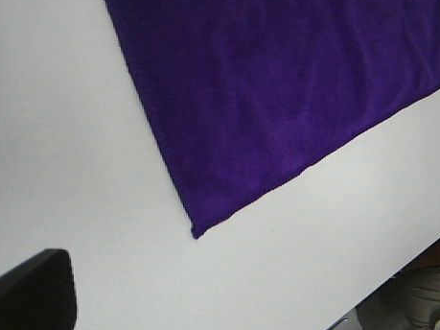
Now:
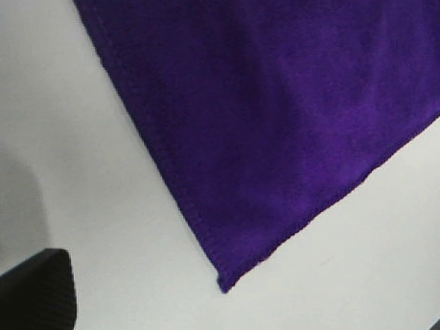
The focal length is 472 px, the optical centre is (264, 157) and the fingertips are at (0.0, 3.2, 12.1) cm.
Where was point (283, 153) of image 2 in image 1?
[241, 144]
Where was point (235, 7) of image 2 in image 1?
[212, 44]
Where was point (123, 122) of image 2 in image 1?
[137, 109]
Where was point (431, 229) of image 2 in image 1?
[355, 223]
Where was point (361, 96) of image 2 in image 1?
[298, 112]
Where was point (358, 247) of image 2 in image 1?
[296, 224]
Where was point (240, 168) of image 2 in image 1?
[210, 150]
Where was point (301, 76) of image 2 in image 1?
[255, 93]
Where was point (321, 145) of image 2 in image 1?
[269, 143]
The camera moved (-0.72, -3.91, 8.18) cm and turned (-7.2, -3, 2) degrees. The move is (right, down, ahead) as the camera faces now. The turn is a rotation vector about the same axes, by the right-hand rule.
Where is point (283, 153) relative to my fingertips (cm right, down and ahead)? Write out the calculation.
Match in image 1: (241, 144)
Lens distortion: small
Without the rotation = (241, 144) rotated by (7.2, 3, -2) degrees = (264, 85)
Parallax in y = 85 - 153 = -68 px
Pixels from centre = 85 - 157 = -72 px
Depth = (focal length * move down - pixels from centre * move ahead) / parallax = (472 * (-3.91) - (-72) * 8.18) / (-68) = (-1845.52 - (-588.96)) / (-68) = -1256.56 / (-68) = 18.5 cm
Right of the camera = (x - centre x) * depth / focal length = (283 - 264) * 18.5 / 472 = 0.7 cm
Down from the camera = (y - centre y) * depth / focal length = (153 - 157) * 18.5 / 472 = -0.2 cm
Offset = (right, down, depth) - fingertips = (0.7, -0.2, 18.5) - (0.0, 3.2, 12.1) = (0.7, -3.4, 6.4) cm
Between the fingers? no
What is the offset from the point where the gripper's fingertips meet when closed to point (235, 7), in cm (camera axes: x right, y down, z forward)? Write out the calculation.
Match in image 1: (212, 44)
Lens distortion: small
Without the rotation = (212, 44) rotated by (7.2, 3, -2) degrees = (230, -19)
Parallax in y = -19 - 7 = -26 px
Pixels from centre = -19 - 157 = -176 px
Depth = (focal length * move down - pixels from centre * move ahead) / parallax = (472 * (-3.91) - (-176) * 8.18) / (-26) = (-1845.52 - (-1439.68)) / (-26) = -405.84 / (-26) = 15.6 cm
Right of the camera = (x - centre x) * depth / focal length = (235 - 264) * 15.6 / 472 = -1.0 cm
Down from the camera = (y - centre y) * depth / focal length = (7 - 157) * 15.6 / 472 = -5.0 cm
Offset = (right, down, depth) - fingertips = (-1.0, -5.0, 15.6) - (0.0, 3.2, 12.1) = (-1.0, -8.2, 3.5) cm
Between the fingers? no
